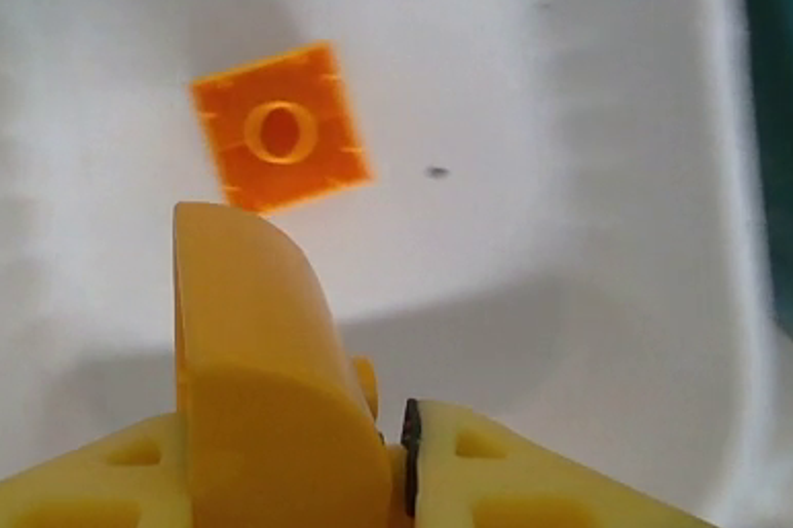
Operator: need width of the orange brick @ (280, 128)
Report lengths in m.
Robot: 0.031
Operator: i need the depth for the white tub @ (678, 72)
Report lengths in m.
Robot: 0.161
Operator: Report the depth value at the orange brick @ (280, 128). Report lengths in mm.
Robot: 173
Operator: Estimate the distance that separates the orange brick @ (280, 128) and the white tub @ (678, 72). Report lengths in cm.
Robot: 8.2
